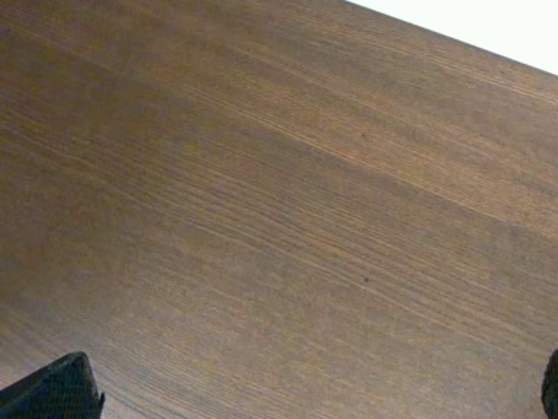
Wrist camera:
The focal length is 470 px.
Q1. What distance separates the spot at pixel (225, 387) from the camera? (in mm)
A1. ~399 mm

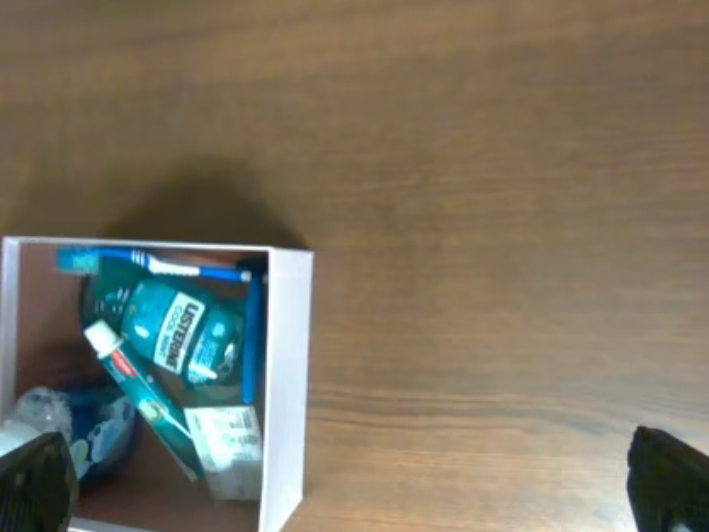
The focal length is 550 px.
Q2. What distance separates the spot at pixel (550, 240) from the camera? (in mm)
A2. ~391 mm

